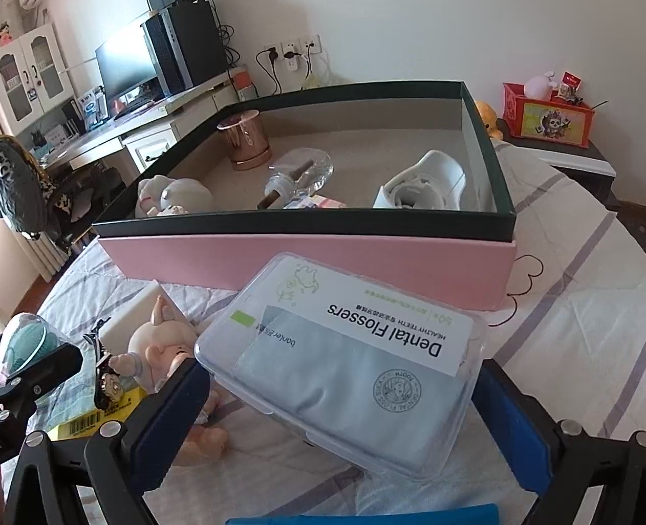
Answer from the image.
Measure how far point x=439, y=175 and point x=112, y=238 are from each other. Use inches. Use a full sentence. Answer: Point x=439, y=175 and point x=112, y=238 are 9.0 inches apart.
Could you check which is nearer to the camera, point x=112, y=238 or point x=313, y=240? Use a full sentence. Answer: For point x=112, y=238 versus point x=313, y=240, closer to the camera is point x=313, y=240.
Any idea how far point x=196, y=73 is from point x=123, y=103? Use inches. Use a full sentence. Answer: A straight line from point x=196, y=73 to point x=123, y=103 would be 35.1 inches long.
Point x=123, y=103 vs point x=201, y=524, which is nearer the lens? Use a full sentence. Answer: Comparing how far point x=123, y=103 and point x=201, y=524 are from the camera, the nearer is point x=201, y=524.
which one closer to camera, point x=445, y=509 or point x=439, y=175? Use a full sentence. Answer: In the depth comparison of point x=445, y=509 and point x=439, y=175, the closer one is point x=445, y=509.
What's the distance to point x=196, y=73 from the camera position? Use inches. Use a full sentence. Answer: In this image, the depth of point x=196, y=73 is roughly 40.2 inches.
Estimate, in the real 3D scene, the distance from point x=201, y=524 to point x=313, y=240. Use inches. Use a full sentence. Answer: The distance separating point x=201, y=524 and point x=313, y=240 is roughly 5.7 inches.
